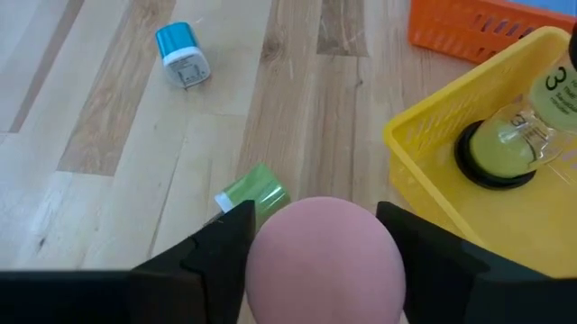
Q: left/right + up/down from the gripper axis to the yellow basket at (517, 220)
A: 4.9 inches right and 1.4 inches down
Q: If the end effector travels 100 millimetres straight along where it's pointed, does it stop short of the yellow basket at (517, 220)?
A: No
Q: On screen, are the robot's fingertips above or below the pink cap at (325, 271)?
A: Above
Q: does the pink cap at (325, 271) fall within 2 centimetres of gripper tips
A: No
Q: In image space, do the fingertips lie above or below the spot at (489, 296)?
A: Above
